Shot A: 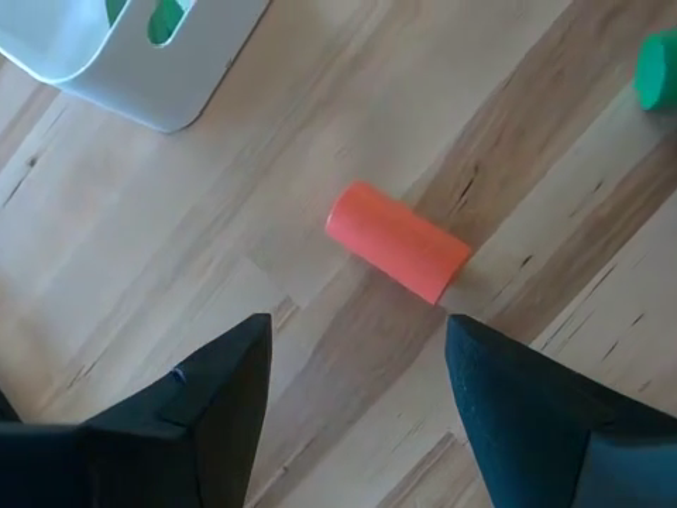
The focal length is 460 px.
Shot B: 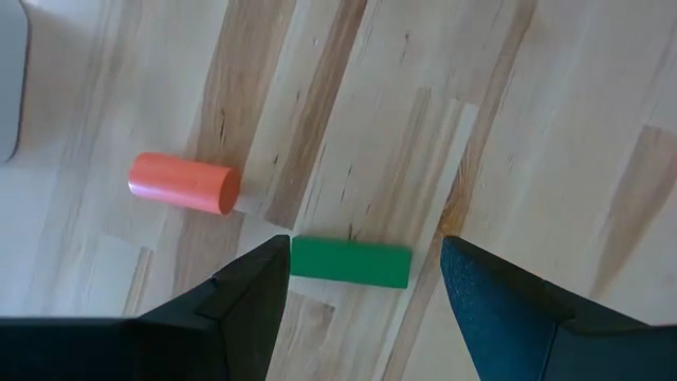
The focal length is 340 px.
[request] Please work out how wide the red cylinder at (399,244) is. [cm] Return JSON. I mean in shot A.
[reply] {"estimate_cm": 2.9}
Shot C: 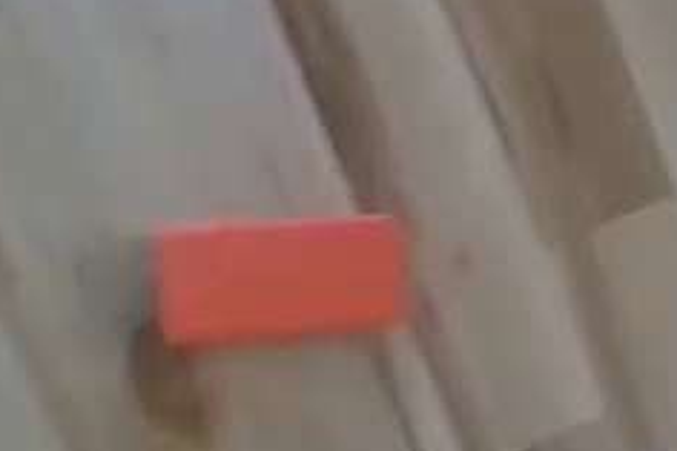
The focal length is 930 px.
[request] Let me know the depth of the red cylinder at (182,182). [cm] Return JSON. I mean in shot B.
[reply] {"estimate_cm": 20.9}
